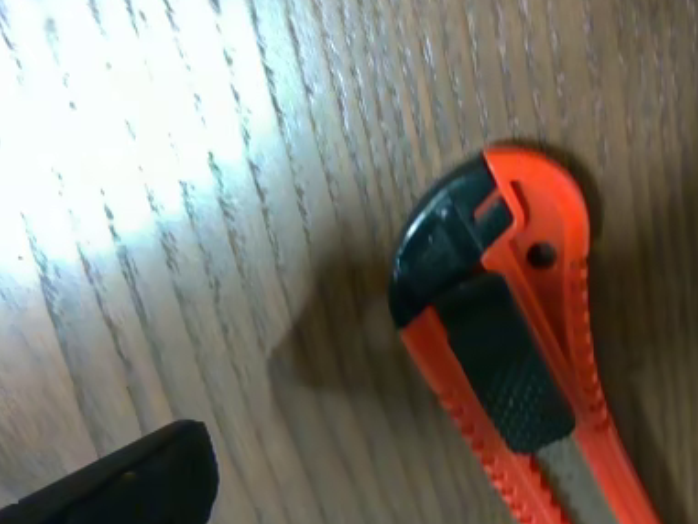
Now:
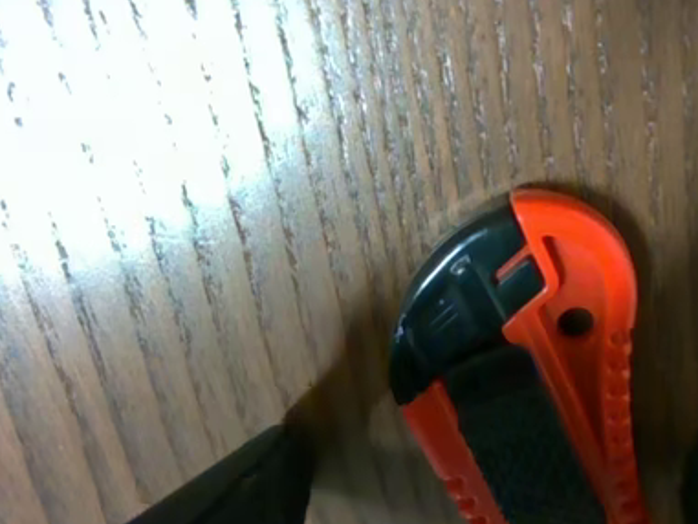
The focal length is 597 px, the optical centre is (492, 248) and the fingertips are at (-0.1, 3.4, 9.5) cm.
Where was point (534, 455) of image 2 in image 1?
[513, 367]
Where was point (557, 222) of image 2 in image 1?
[522, 169]
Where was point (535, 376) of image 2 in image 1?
[510, 299]
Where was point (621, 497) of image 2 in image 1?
[588, 401]
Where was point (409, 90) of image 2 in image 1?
[396, 66]
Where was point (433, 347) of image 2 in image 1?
[424, 278]
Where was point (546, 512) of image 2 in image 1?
[526, 416]
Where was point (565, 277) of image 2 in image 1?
[529, 214]
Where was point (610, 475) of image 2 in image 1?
[577, 382]
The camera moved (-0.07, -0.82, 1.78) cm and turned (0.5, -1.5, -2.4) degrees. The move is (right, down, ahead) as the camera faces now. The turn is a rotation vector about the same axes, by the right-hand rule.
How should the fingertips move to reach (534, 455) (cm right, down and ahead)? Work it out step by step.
In image 1: (513, 367)
Lens distortion: small
Without the rotation = (513, 367) rotated by (-0.5, 1.5, 2.4) degrees = (524, 374)
Shift in y = 374 − 455 = -81 px
Pixels from centre = 374 − 248 = 126 px
Depth = (focal length × move down − pixels from centre × move ahead) ÷ shift = (597 × (-0.82) − 126 × 1.78) ÷ (-81) = (-489.54 − 224.28) ÷ (-81) = -713.82 ÷ (-81) = 8.8 cm
Right of the camera = (x − centre x) × depth ÷ focal length = (534 − 492) × 8.8 ÷ 597 = 0.6 cm
Down from the camera = (y − centre y) × depth ÷ focal length = (455 − 248) × 8.8 ÷ 597 = 3.1 cm
Offset = (right, down, depth) − fingertips = (0.6, 3.1, 8.8) − (-0.1, 3.4, 9.5) = (0.7, -0.3, -0.7) cm
Between the fingers? yes
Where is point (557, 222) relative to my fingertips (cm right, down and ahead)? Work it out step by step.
In image 1: (522, 169)
Lens distortion: small
Without the rotation = (522, 169) rotated by (-0.5, 1.5, 2.4) degrees = (541, 176)
Shift in y = 176 − 222 = -46 px
Pixels from centre = 176 − 248 = -72 px
Depth = (focal length × move down − pixels from centre × move ahead) ÷ shift = (597 × (-0.82) − (-72) × 1.78) ÷ (-46) = (-489.54 − (-128.16)) ÷ (-46) = -361.38 ÷ (-46) = 7.9 cm
Right of the camera = (x − centre x) × depth ÷ focal length = (557 − 492) × 7.9 ÷ 597 = 0.9 cm
Down from the camera = (y − centre y) × depth ÷ focal length = (222 − 248) × 7.9 ÷ 597 = -0.3 cm
Offset = (right, down, depth) − fingertips = (0.9, -0.3, 7.9) − (-0.1, 3.4, 9.5) = (1.0, -3.7, -1.6) cm
Between the fingers? no
